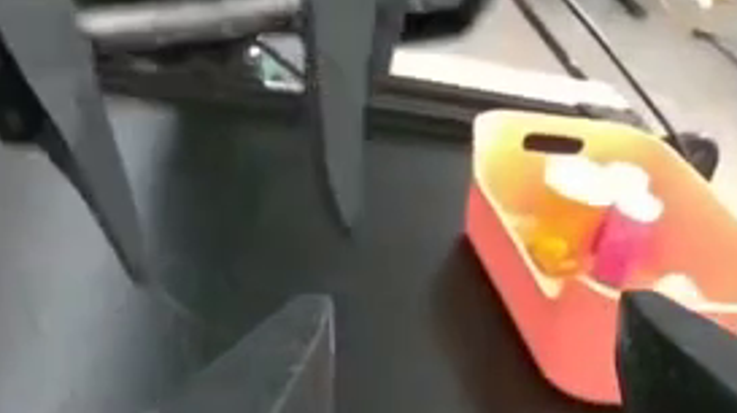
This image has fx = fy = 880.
deeper object, the surface at (x=668, y=68) vs the surface at (x=290, y=195):
the surface at (x=668, y=68)
greater camera distance (the surface at (x=236, y=141), the surface at (x=411, y=82)):
the surface at (x=411, y=82)
nearest to cam (the surface at (x=452, y=309)|the surface at (x=552, y=20)):
the surface at (x=452, y=309)
the surface at (x=357, y=263) depth (from camera):
52.7 cm
distance the surface at (x=411, y=82) to the surface at (x=236, y=141):
18.0 cm
distance the surface at (x=452, y=309) to the surface at (x=357, y=263):
6.3 cm
